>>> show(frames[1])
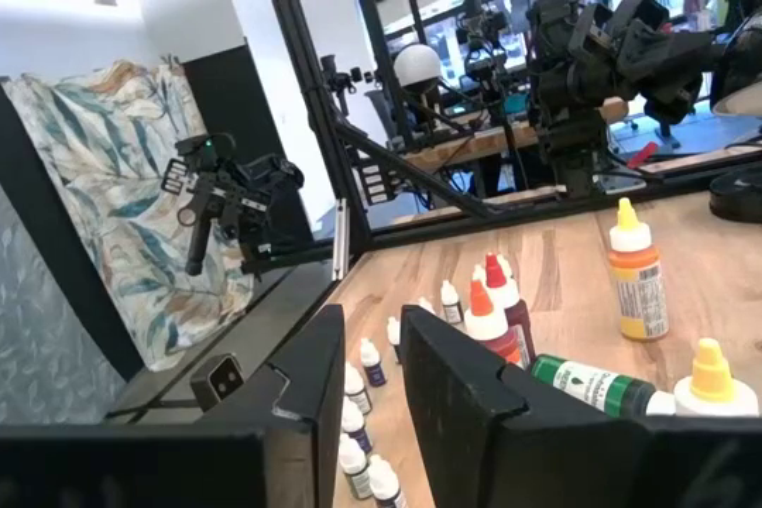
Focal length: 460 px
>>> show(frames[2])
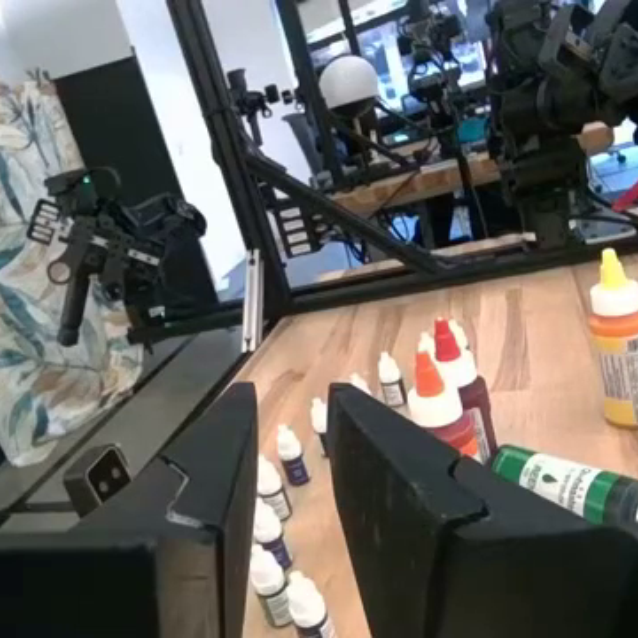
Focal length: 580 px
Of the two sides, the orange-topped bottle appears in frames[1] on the right.
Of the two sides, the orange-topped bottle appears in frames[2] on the right.
